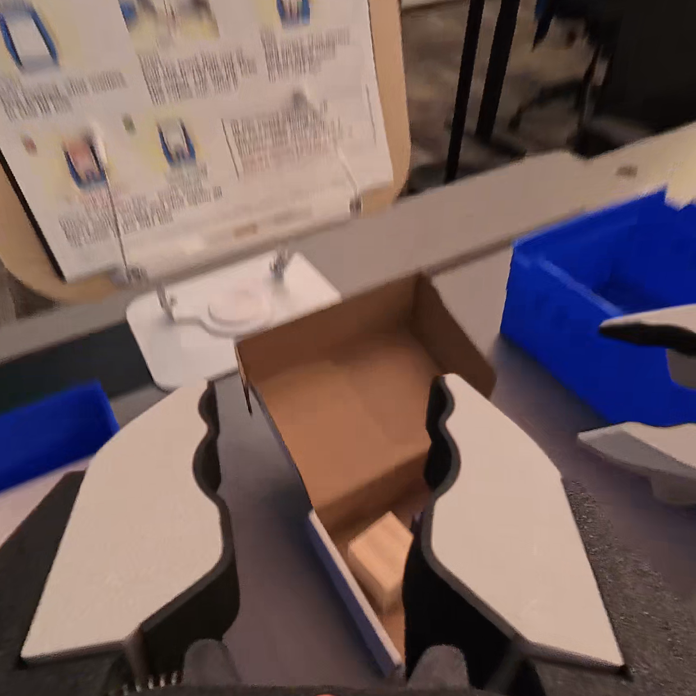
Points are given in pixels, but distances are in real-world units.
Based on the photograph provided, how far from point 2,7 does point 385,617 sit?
438 mm

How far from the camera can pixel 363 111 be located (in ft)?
1.336

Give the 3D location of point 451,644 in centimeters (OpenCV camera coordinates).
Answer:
(1.6, 4.6, 6.5)

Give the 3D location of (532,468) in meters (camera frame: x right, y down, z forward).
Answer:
(0.038, 0.026, 0.091)

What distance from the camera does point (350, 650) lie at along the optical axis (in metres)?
0.274

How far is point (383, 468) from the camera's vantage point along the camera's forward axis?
31.5cm

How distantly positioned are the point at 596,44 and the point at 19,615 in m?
3.185

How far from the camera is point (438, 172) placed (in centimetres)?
231.6

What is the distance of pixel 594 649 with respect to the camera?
2.25 inches

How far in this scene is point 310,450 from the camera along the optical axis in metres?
0.315

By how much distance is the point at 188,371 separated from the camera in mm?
452

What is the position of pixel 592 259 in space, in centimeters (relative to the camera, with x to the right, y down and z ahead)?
(26.4, -8.9, 52.1)

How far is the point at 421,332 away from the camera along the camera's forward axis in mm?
377

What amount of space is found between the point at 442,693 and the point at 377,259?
0.579 metres

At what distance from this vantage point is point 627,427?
0.205m
